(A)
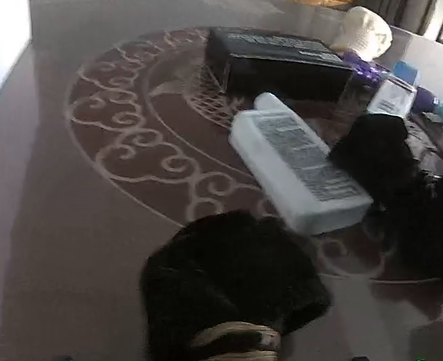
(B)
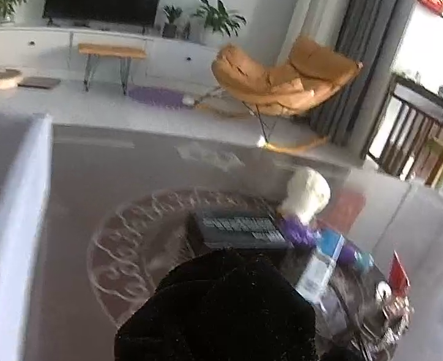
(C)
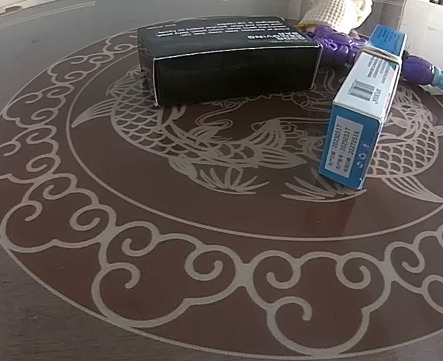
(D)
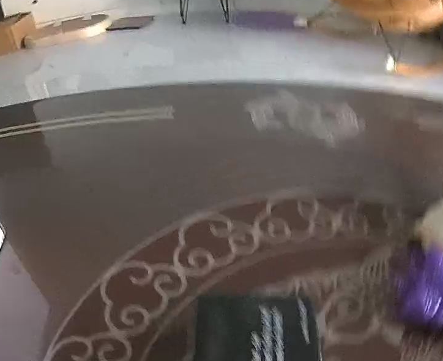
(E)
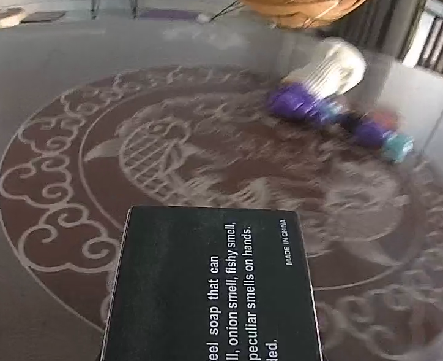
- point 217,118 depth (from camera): 31 cm
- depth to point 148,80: 35 cm
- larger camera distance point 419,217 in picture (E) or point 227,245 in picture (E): Point 419,217 in picture (E)
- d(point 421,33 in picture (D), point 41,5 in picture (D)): 271 cm
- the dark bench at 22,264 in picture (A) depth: 15 cm
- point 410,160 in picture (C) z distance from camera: 20 cm
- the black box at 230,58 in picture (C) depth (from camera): 21 cm
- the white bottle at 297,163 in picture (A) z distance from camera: 20 cm
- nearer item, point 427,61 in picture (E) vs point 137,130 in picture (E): Point 137,130 in picture (E)
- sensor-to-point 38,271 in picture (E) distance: 17 cm
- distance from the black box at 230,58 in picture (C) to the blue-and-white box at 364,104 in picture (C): 9 cm
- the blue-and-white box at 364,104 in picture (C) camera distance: 16 cm
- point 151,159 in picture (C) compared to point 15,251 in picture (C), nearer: Point 15,251 in picture (C)
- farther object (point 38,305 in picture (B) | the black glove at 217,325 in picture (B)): Point 38,305 in picture (B)
